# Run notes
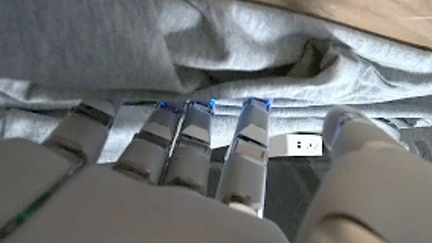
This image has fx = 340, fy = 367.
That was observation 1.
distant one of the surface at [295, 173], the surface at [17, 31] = surface at [295, 173]
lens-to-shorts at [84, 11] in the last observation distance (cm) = 10
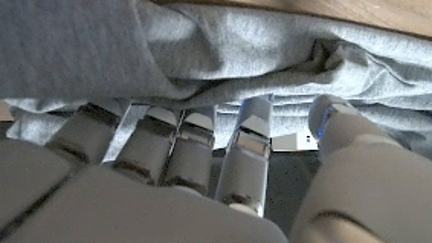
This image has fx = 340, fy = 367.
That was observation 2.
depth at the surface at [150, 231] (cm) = 6
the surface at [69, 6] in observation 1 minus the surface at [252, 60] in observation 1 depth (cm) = -3
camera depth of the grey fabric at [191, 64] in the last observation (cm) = 12
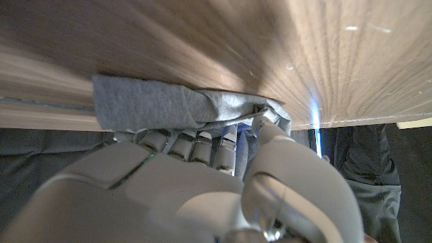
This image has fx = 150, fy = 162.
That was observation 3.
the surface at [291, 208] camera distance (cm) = 5
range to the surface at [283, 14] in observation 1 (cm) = 13
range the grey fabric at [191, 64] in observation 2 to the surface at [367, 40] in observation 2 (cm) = 8
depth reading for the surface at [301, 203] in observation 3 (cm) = 5
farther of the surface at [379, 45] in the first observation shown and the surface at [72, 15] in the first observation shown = surface at [379, 45] in the first observation shown
